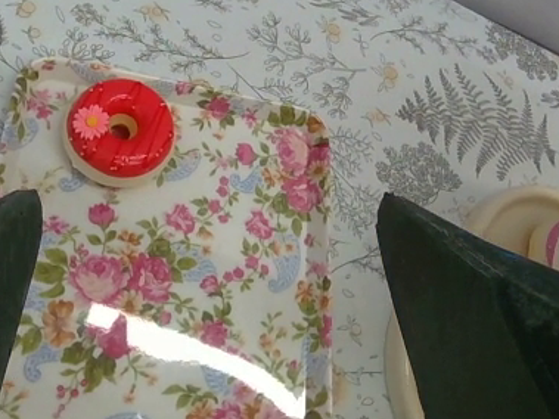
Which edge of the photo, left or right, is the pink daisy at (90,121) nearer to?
left
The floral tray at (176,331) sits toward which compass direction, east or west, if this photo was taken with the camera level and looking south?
east
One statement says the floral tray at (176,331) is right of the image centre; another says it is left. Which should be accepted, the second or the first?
the second
